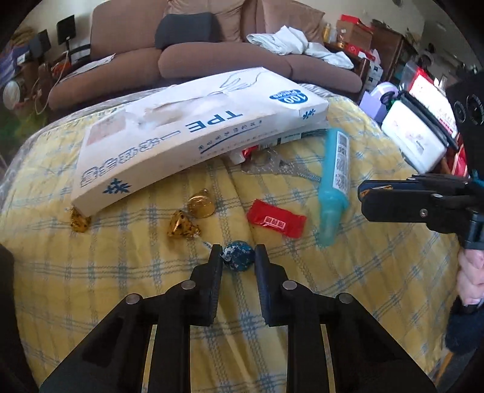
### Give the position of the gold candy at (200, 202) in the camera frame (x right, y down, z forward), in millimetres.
(-29, 2, 143)

